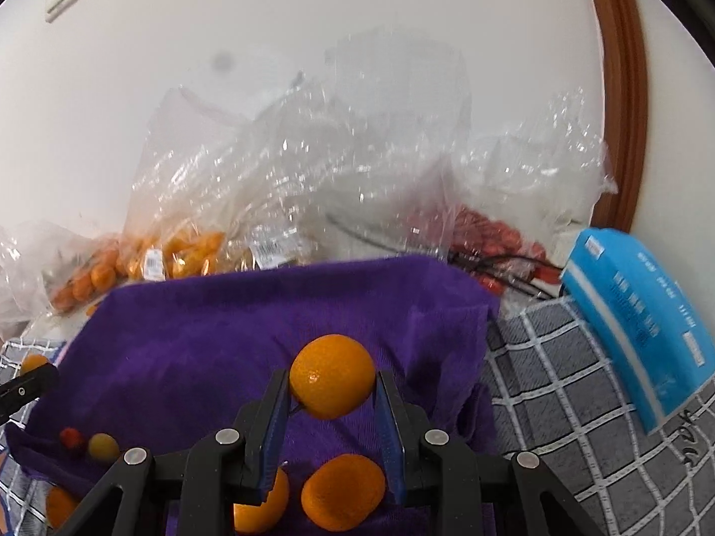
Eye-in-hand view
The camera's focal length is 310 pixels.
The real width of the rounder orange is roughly 3.1 cm.
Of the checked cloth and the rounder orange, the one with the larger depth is the checked cloth.
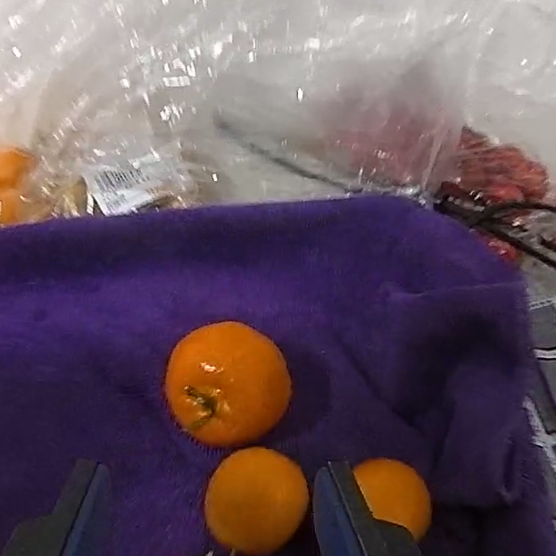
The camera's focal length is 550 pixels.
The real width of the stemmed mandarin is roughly 4.3 cm.
